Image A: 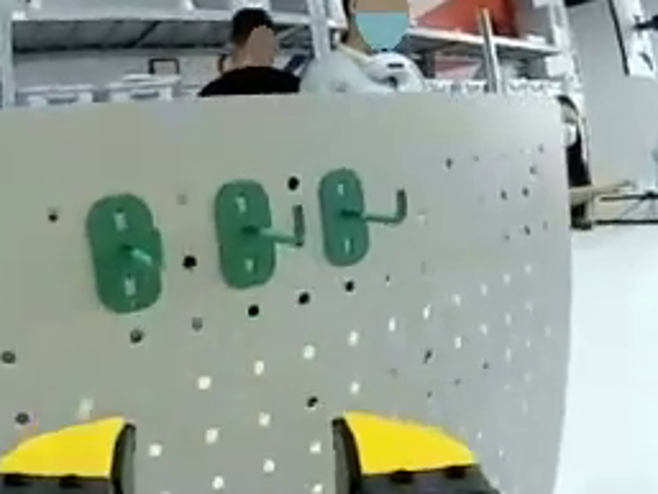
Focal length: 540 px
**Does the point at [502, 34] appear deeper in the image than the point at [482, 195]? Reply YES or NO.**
YES

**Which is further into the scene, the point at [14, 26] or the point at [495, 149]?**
The point at [14, 26]

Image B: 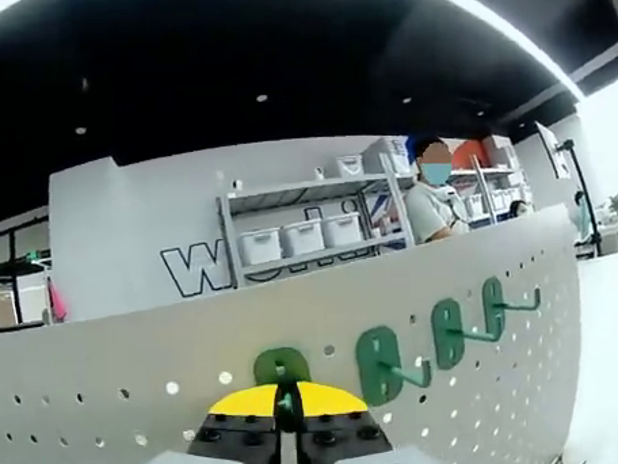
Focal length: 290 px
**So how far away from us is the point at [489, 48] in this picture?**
Around 210.7 cm

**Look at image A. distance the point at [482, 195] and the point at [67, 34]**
Around 232.0 cm

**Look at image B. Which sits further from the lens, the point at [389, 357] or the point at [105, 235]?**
The point at [105, 235]

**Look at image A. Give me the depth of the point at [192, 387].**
Around 21.5 cm

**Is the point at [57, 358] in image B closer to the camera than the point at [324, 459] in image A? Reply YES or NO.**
YES

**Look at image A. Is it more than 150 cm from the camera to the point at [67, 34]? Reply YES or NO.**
YES

